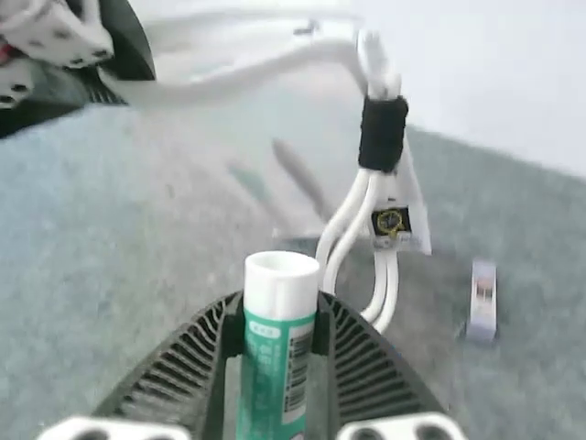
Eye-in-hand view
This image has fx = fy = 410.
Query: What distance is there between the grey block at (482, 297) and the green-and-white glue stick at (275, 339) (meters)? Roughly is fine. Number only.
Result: 0.20
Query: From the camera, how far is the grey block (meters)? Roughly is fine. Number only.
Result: 0.27
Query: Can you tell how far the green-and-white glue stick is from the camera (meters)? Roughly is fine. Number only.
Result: 0.11
